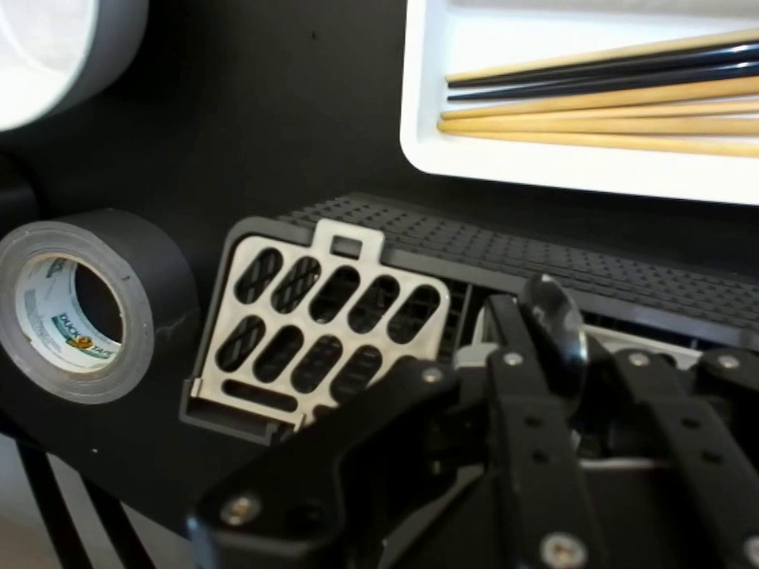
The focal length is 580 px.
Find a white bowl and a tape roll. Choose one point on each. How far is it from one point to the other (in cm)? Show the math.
White bowl: at (14, 56), depth ≈ 35.3 cm
Tape roll: at (84, 366), depth ≈ 37.7 cm
Difference in the image plane ≈ 19.4 cm
Depth difference = 37.7 - 35.3 = 2.4 cm
Total distance = sqrt(difference in the image plane^2 + depth difference^2) = sqrt(19.4^2 + 2.4^2) = 19.5 cm
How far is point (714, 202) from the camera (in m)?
0.315
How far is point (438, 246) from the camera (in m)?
0.250
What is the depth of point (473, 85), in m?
0.313
